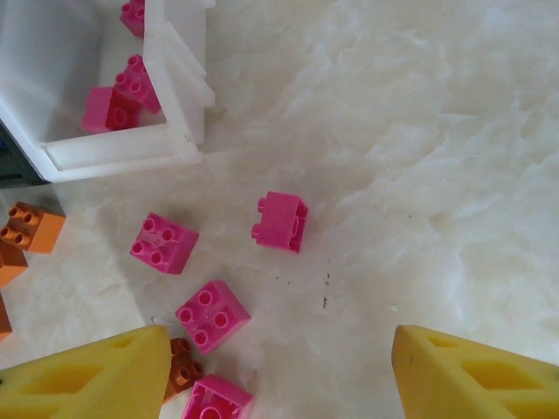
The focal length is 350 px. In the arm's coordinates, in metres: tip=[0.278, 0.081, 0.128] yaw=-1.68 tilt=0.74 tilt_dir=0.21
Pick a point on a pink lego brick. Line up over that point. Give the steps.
Pink lego brick: pixel (212, 316)
Where the gripper would land: (335, 318)
Error right in the image: about -0.070 m
Error up in the image: about 0.002 m
Image right, in the arm's axes = (cos(yaw), sin(yaw)) = (cos(-1.68), sin(-1.68)) = (-0.109, -0.994)
Image up, in the arm's axes = (-sin(yaw), cos(yaw)) = (0.994, -0.109)
Move = error right * image right + error up * image up = -0.070 * (-0.109, -0.994) + 0.002 * (0.994, -0.109) = (0.010, 0.069) m
Target = tip + move = (0.278, 0.081) + (0.010, 0.069) = (0.288, 0.150) m
Distance to move = sqrt(0.010^2 + 0.069^2) = 0.070 m
Lined up to begin with (within 0.02 m)? 0.070 >= 0.02, so no
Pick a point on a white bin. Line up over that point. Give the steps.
White bin: pixel (65, 48)
Where the gripper would land: (335, 318)
Error right in the image: about -0.192 m
Error up in the image: about 0.199 m
Image right, in the arm's axes = (cos(yaw), sin(yaw)) = (cos(-1.68), sin(-1.68)) = (-0.109, -0.994)
Image up, in the arm's axes = (-sin(yaw), cos(yaw)) = (0.994, -0.109)
Move = error right * image right + error up * image up = -0.192 * (-0.109, -0.994) + 0.199 * (0.994, -0.109) = (0.219, 0.169) m
Target = tip + move = (0.278, 0.081) + (0.219, 0.169) = (0.497, 0.250) m
Distance to move = sqrt(0.219^2 + 0.169^2) = 0.277 m
Lined up to begin with (within 0.02 m)? 0.277 >= 0.02, so no
